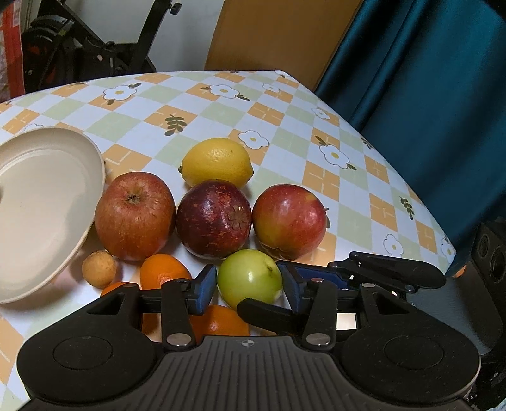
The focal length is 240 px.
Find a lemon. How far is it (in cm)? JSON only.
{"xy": [222, 159], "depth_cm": 19.1}
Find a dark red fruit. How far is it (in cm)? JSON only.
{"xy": [213, 218], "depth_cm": 15.6}
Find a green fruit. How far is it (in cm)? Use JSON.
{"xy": [248, 273], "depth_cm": 14.4}
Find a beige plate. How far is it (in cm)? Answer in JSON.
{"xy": [51, 168], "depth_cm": 17.6}
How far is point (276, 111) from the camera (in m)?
0.378
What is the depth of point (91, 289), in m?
0.143
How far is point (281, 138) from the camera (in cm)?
33.1
